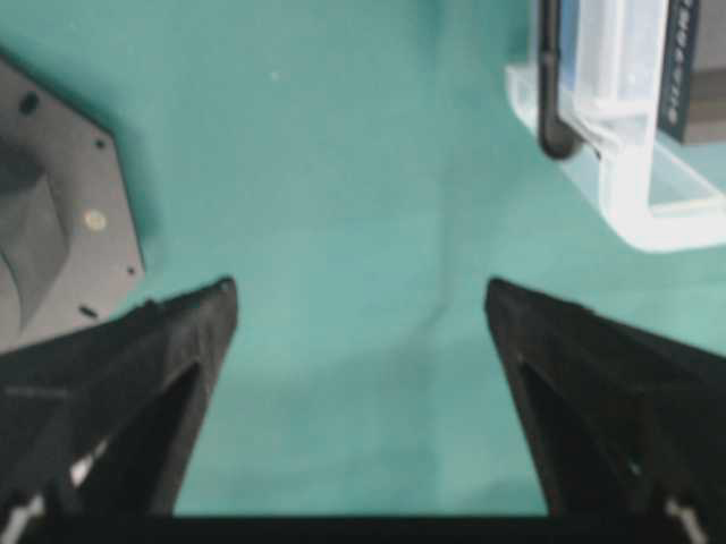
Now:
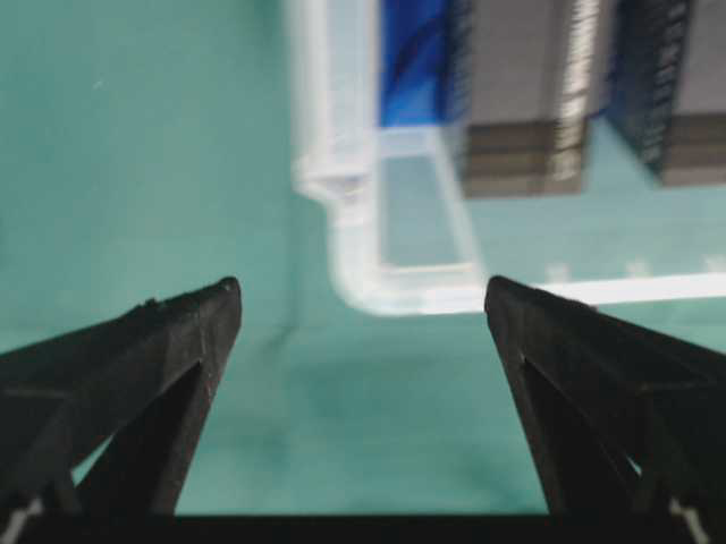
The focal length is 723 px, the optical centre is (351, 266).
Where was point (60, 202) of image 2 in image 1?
[227, 198]
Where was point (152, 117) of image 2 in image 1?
[322, 105]
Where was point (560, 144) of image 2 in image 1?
out of view
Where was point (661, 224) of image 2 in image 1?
out of view
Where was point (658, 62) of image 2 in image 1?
out of view
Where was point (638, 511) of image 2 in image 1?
on the gripper
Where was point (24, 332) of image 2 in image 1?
hidden
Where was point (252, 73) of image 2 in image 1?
[421, 54]
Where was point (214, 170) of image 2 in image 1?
[379, 154]
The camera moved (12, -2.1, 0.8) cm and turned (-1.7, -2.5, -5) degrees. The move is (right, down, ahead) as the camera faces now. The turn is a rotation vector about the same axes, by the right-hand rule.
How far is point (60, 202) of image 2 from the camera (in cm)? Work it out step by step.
Match in image 1: (227, 198)
Lens distortion: small
Corrected for the turn = (227, 198) rotated by (1.7, 2.5, 5) degrees = (266, 168)
Disparity in x = 266 - 60 = 206 px
Pixels from centre = 266 - 351 = -85 px
Depth = (focal length * move right - pixels from centre * move ahead) / disparity = (723 * 12 - (-85) * 0.8) / 206 = (8676 - (-68)) / 206 = 8744 / 206 = 42.4 cm
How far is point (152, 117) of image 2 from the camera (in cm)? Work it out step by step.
Match in image 1: (322, 105)
Lens distortion: small
Corrected for the turn = (322, 105) rotated by (1.7, 2.5, 5) degrees = (369, 82)
Disparity in x = 369 - 152 = 217 px
Pixels from centre = 369 - 351 = 18 px
Depth = (focal length * move right - pixels from centre * move ahead) / disparity = (723 * 12 - 18 * 0.8) / 217 = (8676 - 14.4) / 217 = 8661.6 / 217 = 39.9 cm
